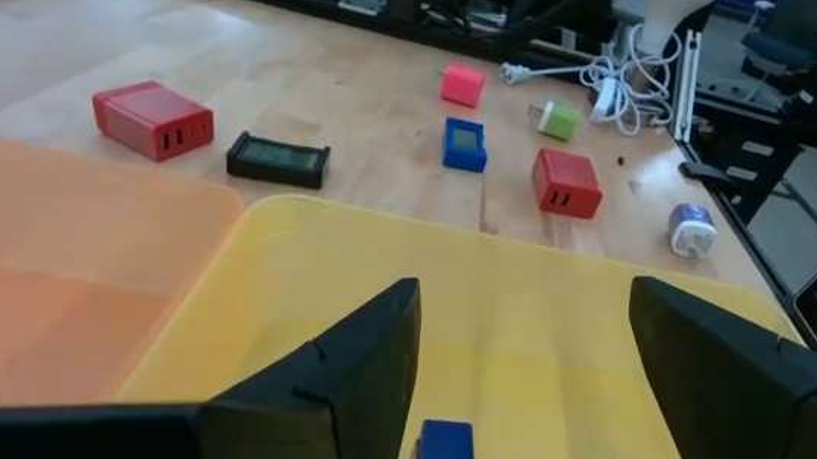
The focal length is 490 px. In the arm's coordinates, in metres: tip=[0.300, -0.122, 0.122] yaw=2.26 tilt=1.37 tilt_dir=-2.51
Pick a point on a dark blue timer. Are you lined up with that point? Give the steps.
Dark blue timer: pixel (446, 447)
Spot straight below the gripper: (451, 451)
Gap right in the image ≈ -0.002 m
Gap up in the image ≈ 0.001 m
Image right, in the arm's axes = (cos(yaw), sin(yaw)) = (cos(2.26), sin(2.26)) = (-0.636, 0.772)
Image up, in the arm's axes = (-sin(yaw), cos(yaw)) = (-0.772, -0.636)
Move = gap right * image right + gap up * image up = -0.002 * (-0.636, 0.772) + 0.001 * (-0.772, -0.636) = (0.001, -0.002) m
New position = tip + move = (0.300, -0.122) + (0.001, -0.002) = (0.301, -0.124) m
Length of the move = sqrt(0.001^2 + (-0.002)^2) = 0.002 m
Lined up (within 0.02 m)? 0.002 < 0.02, so yes
